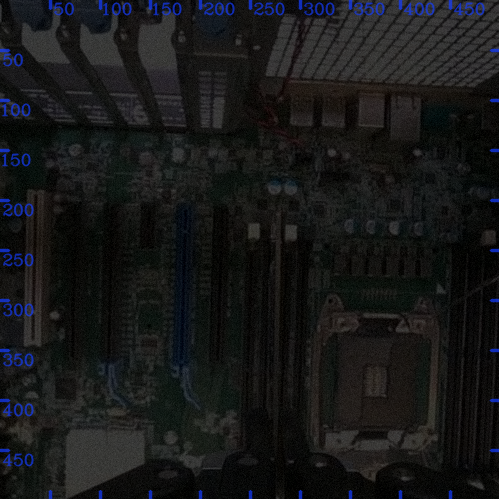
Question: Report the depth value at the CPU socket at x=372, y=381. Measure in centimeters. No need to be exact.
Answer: 29 cm.

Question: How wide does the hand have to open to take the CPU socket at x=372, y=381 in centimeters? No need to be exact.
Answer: 8 cm.

